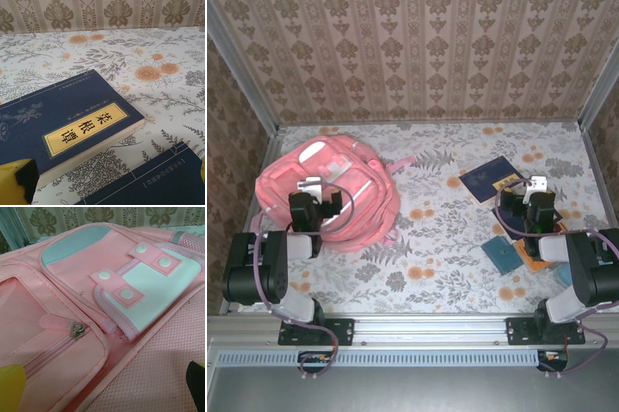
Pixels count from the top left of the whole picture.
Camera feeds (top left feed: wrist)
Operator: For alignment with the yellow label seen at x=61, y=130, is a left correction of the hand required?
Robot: Yep
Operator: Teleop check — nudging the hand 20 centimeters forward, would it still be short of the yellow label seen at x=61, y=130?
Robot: Nope
